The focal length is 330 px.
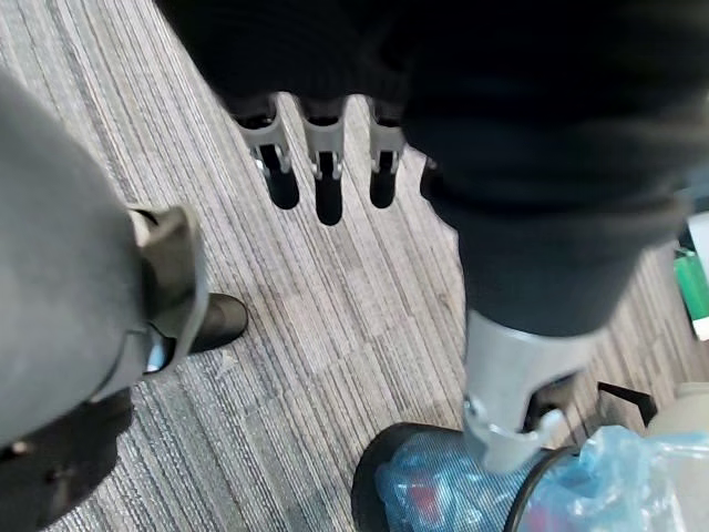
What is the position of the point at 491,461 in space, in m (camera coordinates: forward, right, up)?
(0.082, 0.031, -0.046)

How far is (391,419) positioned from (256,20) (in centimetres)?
50.0

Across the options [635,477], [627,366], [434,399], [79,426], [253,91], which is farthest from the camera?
[627,366]

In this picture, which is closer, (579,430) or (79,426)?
(79,426)

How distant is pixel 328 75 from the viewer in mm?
60

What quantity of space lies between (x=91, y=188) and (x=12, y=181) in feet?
0.092

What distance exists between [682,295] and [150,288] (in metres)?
1.599

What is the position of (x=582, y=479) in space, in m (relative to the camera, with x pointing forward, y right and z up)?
(0.277, 0.182, -0.171)

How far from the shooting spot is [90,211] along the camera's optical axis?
0.322 ft

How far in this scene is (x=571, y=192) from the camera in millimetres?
45

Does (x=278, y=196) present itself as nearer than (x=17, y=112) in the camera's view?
No

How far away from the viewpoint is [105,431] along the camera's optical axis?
120mm

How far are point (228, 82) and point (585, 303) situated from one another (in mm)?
77

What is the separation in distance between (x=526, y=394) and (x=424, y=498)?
364mm

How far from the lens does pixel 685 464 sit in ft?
0.870

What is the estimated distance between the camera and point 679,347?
1082 mm

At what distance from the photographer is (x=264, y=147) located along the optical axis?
0.130 m

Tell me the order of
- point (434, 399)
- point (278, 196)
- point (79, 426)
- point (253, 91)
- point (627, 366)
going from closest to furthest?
point (253, 91) → point (79, 426) → point (278, 196) → point (434, 399) → point (627, 366)

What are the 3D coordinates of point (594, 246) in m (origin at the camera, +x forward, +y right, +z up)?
(0.048, 0.033, 0.004)

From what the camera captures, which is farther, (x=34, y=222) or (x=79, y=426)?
(x=79, y=426)

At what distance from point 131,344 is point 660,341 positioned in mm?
1333

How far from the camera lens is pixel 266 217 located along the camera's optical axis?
44.5 cm

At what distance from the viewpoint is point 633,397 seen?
75.8 centimetres
